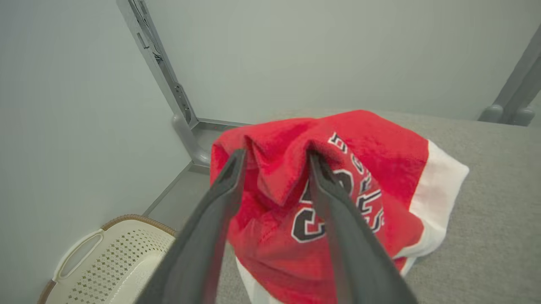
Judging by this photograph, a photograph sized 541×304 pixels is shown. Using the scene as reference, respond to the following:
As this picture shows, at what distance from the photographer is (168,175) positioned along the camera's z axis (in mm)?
588

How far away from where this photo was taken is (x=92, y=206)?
1.378 feet

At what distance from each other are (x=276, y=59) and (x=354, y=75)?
8.39 inches

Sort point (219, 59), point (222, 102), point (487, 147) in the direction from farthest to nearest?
1. point (222, 102)
2. point (219, 59)
3. point (487, 147)

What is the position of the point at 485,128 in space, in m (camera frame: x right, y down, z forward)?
(0.277, -0.022, 0.253)

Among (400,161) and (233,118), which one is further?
(233,118)

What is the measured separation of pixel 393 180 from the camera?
0.16 m

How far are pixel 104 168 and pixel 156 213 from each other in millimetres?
213

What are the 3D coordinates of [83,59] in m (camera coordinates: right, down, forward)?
(-0.341, -0.156, 0.361)

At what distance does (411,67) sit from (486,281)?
47.5 centimetres

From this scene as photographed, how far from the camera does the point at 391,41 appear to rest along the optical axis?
0.45m

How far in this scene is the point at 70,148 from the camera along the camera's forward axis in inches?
14.52

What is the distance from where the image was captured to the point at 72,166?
376 mm

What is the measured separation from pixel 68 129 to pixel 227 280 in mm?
409

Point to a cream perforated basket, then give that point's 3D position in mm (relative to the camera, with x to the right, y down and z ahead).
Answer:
(110, 262), at (-370, 273, 459)

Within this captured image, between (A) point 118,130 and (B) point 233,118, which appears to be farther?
(B) point 233,118

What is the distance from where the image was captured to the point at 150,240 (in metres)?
0.50

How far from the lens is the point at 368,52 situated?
0.48 meters
